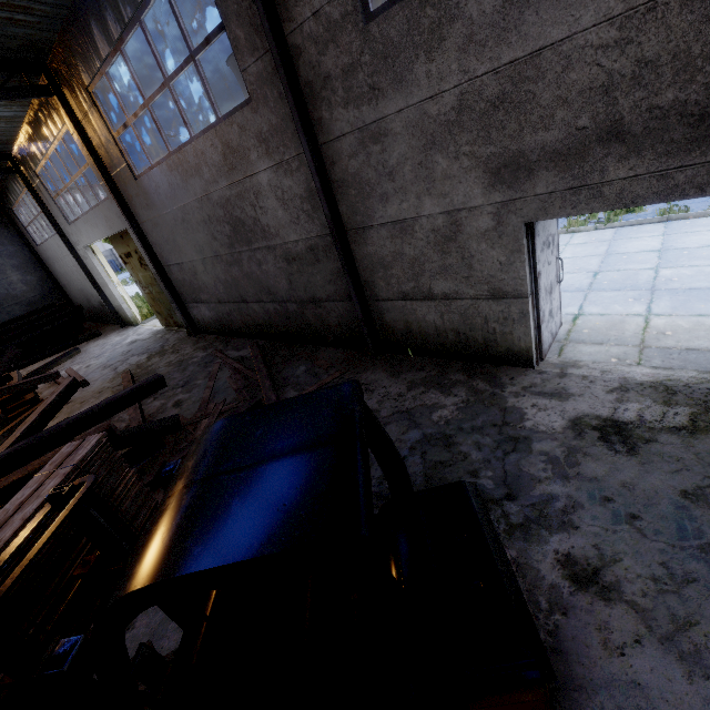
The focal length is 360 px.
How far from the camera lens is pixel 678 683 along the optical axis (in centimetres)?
229

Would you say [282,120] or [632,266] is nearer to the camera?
[282,120]

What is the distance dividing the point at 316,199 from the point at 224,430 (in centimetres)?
517

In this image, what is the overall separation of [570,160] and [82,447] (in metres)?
5.56

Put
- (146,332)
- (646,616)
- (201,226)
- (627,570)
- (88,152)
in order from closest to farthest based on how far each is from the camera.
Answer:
(646,616) < (627,570) < (201,226) < (88,152) < (146,332)

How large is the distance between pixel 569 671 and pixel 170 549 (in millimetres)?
2874

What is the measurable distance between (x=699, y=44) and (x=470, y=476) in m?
4.38

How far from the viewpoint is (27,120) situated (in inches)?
457

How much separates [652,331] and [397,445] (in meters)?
4.37

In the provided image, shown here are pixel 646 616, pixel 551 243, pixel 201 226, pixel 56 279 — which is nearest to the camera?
pixel 646 616

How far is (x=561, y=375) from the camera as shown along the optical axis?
5.11 meters

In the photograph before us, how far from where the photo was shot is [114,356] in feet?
44.1

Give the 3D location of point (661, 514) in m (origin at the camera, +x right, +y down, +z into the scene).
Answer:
(2.74, 1.42, 3.17)

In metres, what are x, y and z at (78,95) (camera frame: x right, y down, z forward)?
(-6.98, -6.53, 8.95)

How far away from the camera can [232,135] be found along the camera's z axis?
6.54 metres

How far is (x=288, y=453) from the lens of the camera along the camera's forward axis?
1.70 meters

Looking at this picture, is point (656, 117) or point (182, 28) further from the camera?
point (182, 28)

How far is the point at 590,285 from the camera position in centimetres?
729

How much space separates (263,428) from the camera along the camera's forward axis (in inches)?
76.8

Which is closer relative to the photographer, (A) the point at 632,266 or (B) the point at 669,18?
(B) the point at 669,18

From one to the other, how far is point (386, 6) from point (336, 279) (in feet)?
12.7

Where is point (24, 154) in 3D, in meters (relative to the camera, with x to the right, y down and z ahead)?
(-12.47, -7.57, 13.41)

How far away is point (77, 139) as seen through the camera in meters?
10.2
